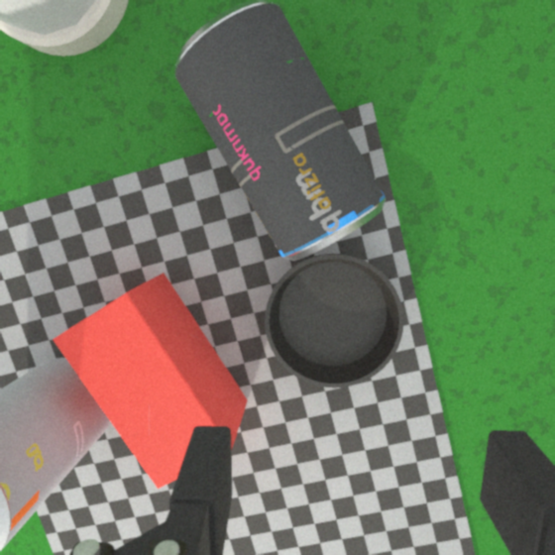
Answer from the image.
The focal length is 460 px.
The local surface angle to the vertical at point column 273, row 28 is 46 degrees.
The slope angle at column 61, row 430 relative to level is 90 degrees.
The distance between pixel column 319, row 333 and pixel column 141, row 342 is 11 cm.
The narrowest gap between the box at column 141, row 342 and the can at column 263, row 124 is 8 cm.
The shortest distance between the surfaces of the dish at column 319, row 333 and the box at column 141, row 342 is 4 cm.
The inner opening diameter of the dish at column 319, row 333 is 8 cm.
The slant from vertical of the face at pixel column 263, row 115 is 87 degrees.
